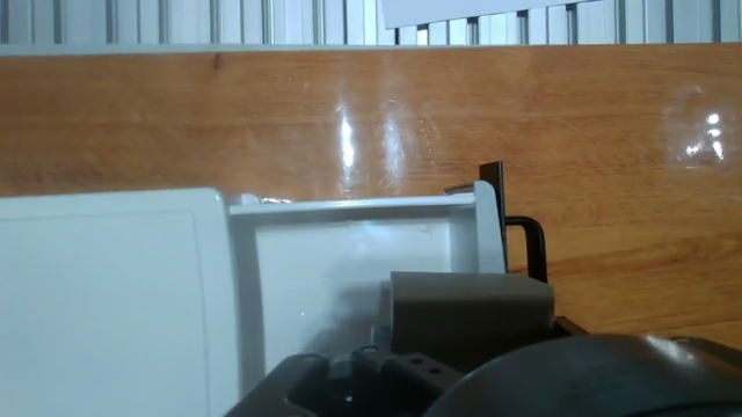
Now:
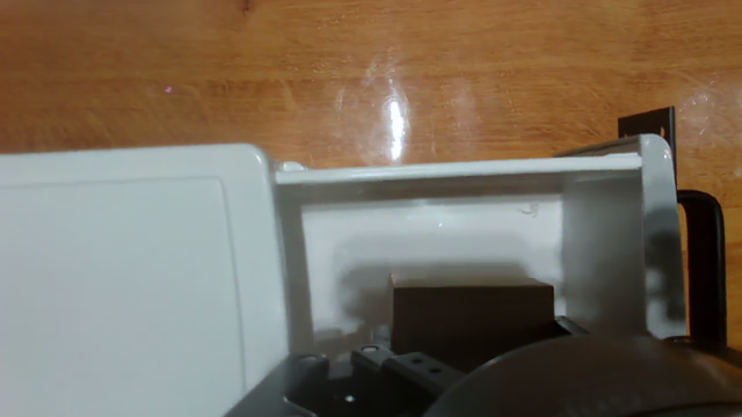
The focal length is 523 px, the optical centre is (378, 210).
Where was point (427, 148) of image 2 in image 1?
[362, 179]
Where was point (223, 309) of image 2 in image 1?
[193, 300]
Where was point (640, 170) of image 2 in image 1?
[475, 206]
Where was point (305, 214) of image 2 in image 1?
[258, 234]
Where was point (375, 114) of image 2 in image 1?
[320, 152]
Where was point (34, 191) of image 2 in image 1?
[66, 222]
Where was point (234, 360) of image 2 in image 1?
[201, 334]
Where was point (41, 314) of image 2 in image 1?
[69, 304]
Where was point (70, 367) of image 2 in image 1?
[88, 340]
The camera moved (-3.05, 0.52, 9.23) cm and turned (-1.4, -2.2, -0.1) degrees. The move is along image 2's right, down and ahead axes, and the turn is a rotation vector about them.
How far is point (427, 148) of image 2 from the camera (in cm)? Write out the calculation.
In image 1: (362, 179)
Lens distortion: small
Corrected for the turn = (362, 179) rotated by (1.4, 2.2, 0.1) degrees = (382, 166)
Parallax in x = 382 - 427 = -45 px
Pixels from centre = 382 - 378 = 4 px
Depth = (focal length * move right - pixels from centre * move ahead) / parallax = (523 * (-3.05) - 4 * 9.23) / (-45) = (-1595.15 - 36.92) / (-45) = -1632.07 / (-45) = 36.3 cm
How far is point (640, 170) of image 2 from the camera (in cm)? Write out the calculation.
In image 1: (475, 206)
Lens distortion: small
Corrected for the turn = (475, 206) rotated by (1.4, 2.2, 0.1) degrees = (496, 193)
Parallax in x = 496 - 640 = -144 px
Pixels from centre = 496 - 378 = 118 px
Depth = (focal length * move right - pixels from centre * move ahead) / parallax = (523 * (-3.05) - 118 * 9.23) / (-144) = (-1595.15 - 1089.14) / (-144) = -2684.29 / (-144) = 18.6 cm
